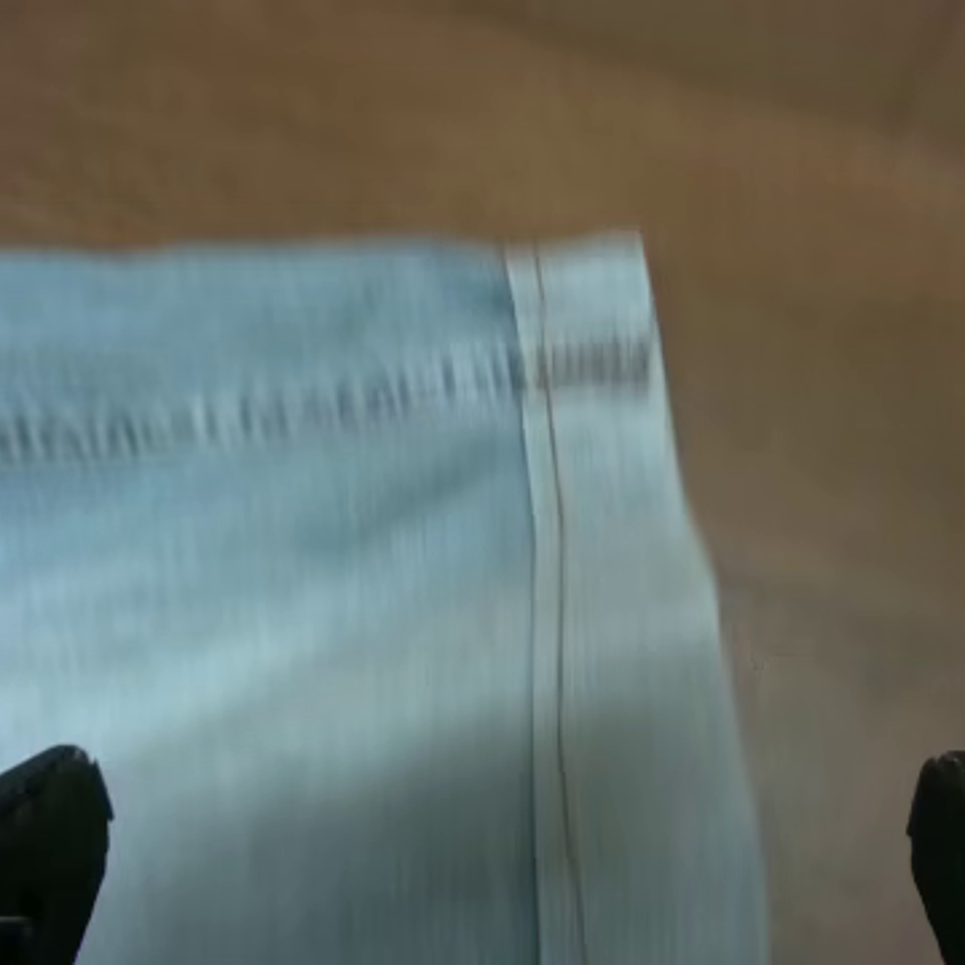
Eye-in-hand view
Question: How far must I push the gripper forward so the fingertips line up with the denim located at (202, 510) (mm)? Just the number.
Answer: 127

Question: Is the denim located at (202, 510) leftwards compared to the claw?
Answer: Yes

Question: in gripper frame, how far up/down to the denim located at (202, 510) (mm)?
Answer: 29 down

